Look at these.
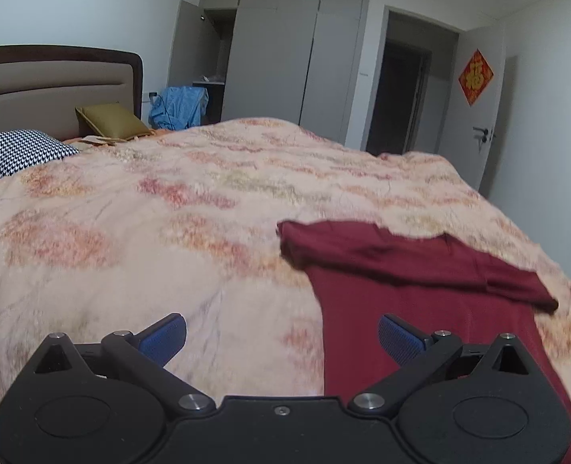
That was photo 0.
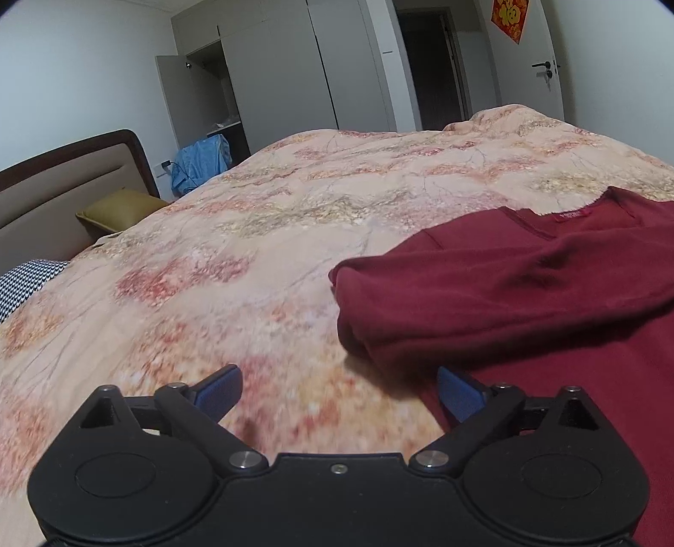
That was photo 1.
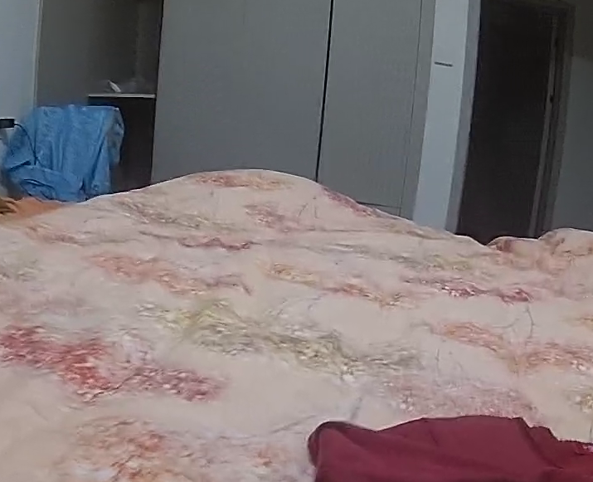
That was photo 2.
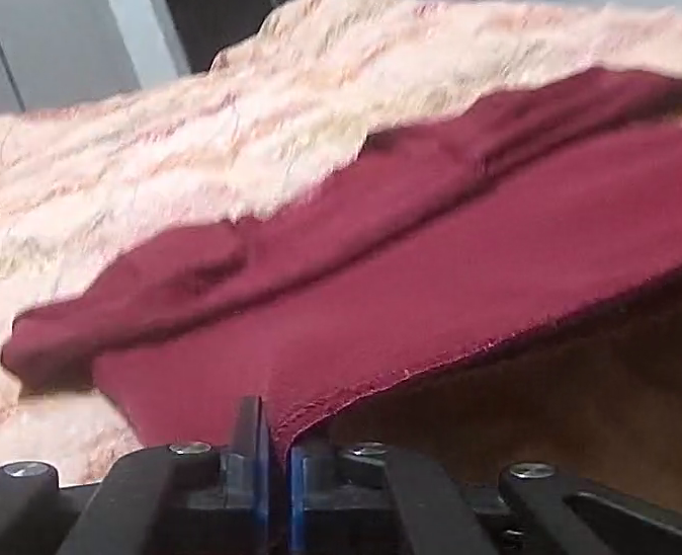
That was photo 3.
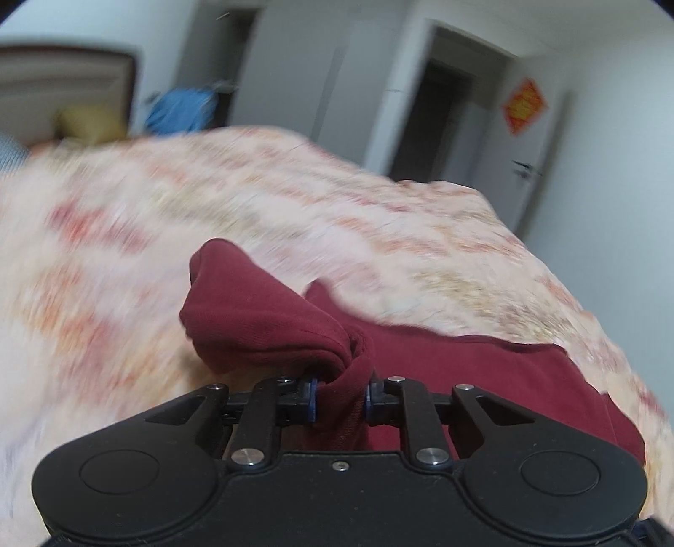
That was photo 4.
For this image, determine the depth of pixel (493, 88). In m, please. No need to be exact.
3.0 meters.
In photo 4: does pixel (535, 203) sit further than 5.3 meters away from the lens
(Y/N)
N.
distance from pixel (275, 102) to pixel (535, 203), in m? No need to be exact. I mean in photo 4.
2.4 meters.
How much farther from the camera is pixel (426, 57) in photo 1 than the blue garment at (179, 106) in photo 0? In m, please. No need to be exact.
0.9 meters.
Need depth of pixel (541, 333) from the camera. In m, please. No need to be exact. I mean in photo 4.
0.5 meters.
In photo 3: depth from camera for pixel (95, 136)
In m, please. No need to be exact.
1.4 meters.
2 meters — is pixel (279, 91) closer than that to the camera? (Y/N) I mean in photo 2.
N.
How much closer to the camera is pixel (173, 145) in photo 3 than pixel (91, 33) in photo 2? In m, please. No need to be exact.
2.1 meters.
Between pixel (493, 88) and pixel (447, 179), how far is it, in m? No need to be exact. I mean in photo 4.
1.4 meters.
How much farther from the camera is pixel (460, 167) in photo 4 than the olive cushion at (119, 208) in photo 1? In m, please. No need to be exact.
2.3 meters.
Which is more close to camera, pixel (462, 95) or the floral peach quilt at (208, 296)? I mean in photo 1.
The floral peach quilt at (208, 296).
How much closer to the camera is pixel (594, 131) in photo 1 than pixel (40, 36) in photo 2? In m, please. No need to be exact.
1.2 meters.
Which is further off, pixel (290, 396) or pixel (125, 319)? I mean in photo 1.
Pixel (125, 319).
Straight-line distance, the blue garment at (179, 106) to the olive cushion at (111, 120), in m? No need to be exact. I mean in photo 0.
1.1 meters.
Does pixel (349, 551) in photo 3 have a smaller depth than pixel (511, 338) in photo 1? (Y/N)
Y.
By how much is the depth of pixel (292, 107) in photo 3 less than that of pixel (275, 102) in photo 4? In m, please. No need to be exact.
1.4 meters.
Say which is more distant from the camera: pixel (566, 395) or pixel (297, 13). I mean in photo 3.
Pixel (297, 13).
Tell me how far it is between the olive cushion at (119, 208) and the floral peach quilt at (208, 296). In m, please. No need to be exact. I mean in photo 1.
1.4 meters.
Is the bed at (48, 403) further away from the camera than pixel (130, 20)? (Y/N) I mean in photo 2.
N.
